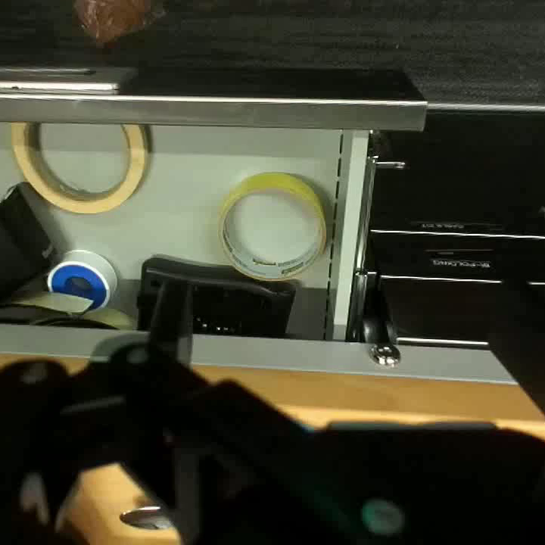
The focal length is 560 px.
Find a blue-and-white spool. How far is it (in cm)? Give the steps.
Pixel: (81, 277)
Opposite edges: (56, 265), (114, 291)
Size in the image = sqrt((114 - 56)^2 + (291 - 265)^2) = 64 px
Real size: about 5.5 cm
Depth = focal length * real size / size in the image = 560 * 5.5 / 64 = 48.1 cm
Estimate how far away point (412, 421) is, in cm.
36.2
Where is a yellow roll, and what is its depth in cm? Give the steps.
Pixel: (276, 184)
Opposite edges: (219, 237), (324, 216)
Size in the image = sqrt((324 - 219)^2 + (237 - 216)^2) = 107 px
Real size: about 8.9 cm
Depth = focal length * real size / size in the image = 560 * 8.9 / 107 = 46.6 cm
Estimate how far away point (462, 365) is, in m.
0.407
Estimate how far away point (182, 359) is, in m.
0.130
